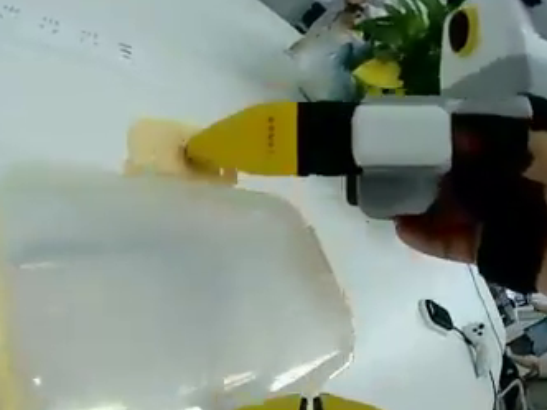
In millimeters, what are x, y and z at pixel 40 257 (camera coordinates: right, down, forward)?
(-117, 23, 144)

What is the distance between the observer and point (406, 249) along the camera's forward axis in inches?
23.58

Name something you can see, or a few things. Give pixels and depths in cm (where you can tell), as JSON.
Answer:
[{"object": "clear plastic container", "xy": [162, 302]}, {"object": "potted plant", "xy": [396, 22], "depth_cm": 41.2}]

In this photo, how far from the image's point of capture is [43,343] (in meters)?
0.122

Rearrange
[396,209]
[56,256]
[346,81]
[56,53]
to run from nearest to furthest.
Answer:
1. [396,209]
2. [56,256]
3. [56,53]
4. [346,81]

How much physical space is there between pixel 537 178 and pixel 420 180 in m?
0.051

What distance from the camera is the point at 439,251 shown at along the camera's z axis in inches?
6.01

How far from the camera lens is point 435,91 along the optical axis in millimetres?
381

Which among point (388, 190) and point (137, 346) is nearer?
point (388, 190)

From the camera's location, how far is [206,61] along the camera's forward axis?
40.2 cm

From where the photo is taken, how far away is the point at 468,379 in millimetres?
510

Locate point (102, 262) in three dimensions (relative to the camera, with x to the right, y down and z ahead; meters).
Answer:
(-0.092, 0.029, 0.169)

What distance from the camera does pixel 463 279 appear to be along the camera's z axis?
3.021 ft

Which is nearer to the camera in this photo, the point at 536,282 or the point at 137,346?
the point at 536,282

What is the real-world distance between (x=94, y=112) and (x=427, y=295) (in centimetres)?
57.3

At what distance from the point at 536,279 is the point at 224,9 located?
653 mm

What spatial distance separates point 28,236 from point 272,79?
471 millimetres

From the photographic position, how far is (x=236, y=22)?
58.8 cm
